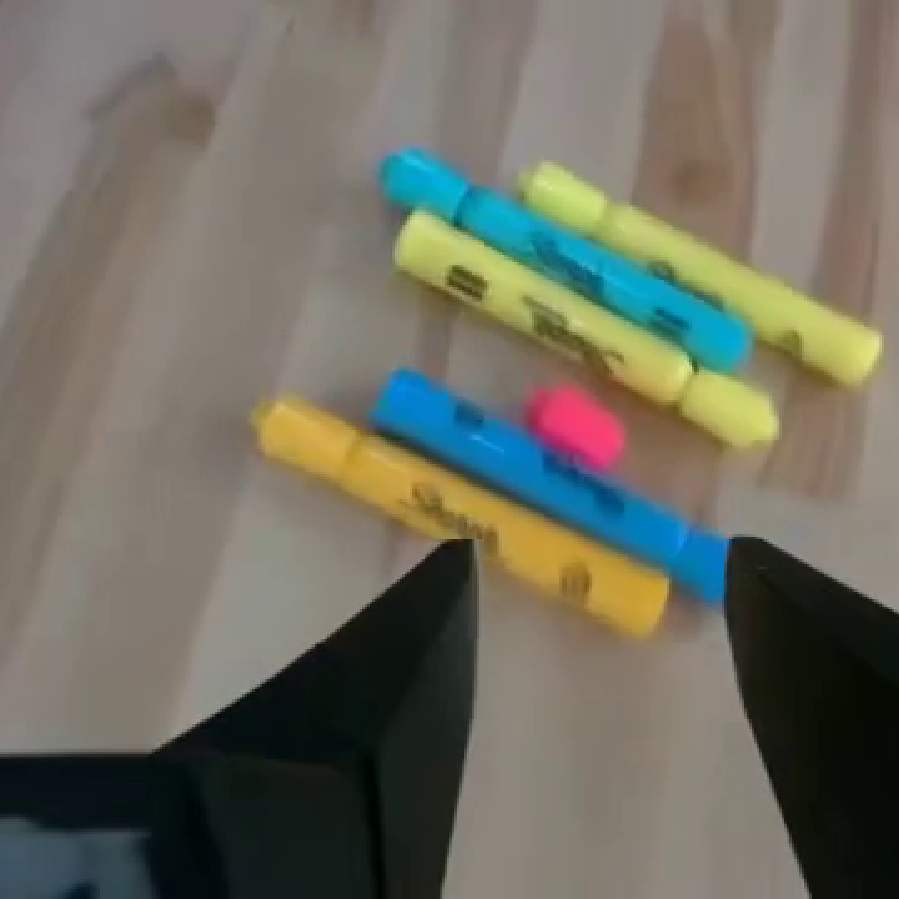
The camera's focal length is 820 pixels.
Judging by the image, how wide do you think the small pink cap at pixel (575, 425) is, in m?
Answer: That'd be about 0.019 m.
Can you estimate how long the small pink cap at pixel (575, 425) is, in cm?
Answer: About 3.0 cm, I think.
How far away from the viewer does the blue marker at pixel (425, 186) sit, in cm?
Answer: That's 24.4 cm.
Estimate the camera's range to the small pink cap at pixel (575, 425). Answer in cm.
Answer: It's about 22.9 cm away.
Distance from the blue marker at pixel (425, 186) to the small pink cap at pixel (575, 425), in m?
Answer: approx 0.086 m
